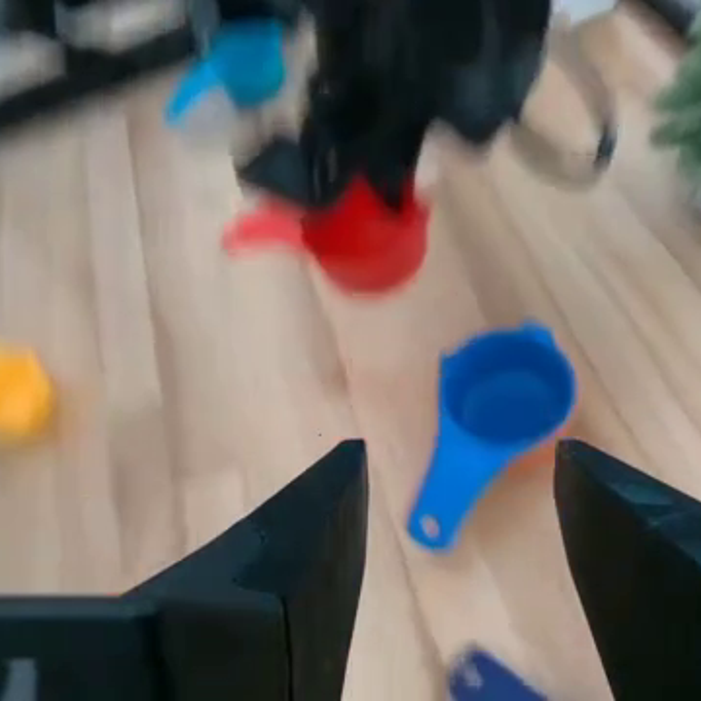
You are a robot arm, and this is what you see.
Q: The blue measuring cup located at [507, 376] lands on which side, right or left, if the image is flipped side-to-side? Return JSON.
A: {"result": "left"}
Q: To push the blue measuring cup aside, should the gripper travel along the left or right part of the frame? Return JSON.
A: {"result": "right"}
